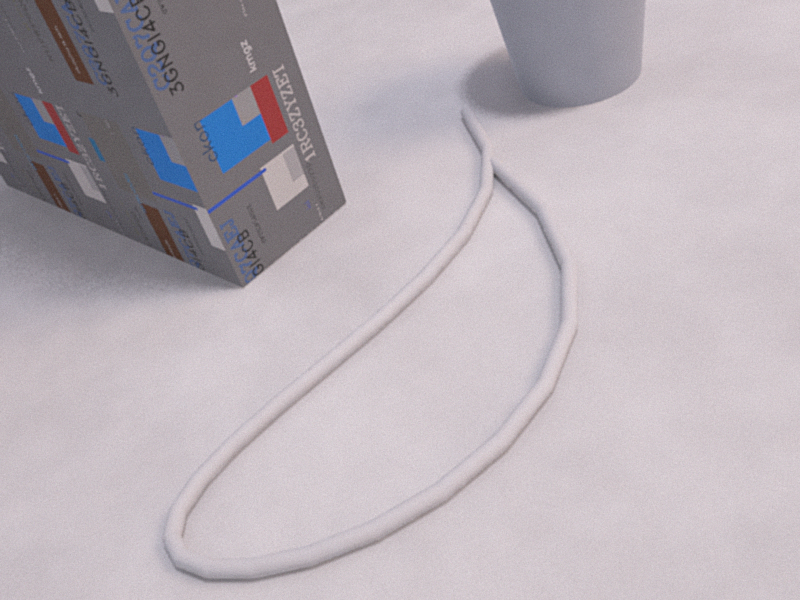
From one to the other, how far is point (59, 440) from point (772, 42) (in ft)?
1.007

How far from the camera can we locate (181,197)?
310mm

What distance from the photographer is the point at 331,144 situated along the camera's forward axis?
1.284 ft

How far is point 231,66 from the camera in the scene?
0.966 ft

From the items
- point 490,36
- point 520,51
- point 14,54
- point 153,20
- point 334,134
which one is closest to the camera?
point 153,20

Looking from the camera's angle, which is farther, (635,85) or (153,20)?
(635,85)

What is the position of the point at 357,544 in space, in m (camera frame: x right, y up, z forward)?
(-0.011, -0.061, 0.224)

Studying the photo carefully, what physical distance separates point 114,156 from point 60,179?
0.226ft

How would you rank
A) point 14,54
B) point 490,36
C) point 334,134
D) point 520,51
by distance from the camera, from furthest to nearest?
1. point 490,36
2. point 334,134
3. point 520,51
4. point 14,54

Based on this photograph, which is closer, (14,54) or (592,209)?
(592,209)

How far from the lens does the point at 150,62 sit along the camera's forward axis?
0.895 ft

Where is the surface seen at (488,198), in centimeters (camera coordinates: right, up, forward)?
(3.2, 3.7, 32.5)

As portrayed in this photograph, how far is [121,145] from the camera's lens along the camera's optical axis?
1.039 feet

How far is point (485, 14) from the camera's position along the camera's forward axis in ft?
1.492

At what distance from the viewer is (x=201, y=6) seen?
11.03 inches

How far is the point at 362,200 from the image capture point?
13.79 inches

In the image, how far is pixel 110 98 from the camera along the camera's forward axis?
0.978ft

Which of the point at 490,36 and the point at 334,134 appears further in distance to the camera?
the point at 490,36

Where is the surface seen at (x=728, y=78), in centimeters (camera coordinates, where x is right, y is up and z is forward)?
(12.8, 8.6, 35.1)

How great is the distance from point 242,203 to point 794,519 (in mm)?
199

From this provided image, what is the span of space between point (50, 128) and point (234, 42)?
10.4 centimetres

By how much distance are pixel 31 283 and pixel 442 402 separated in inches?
7.78

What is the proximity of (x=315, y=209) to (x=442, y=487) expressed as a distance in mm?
145
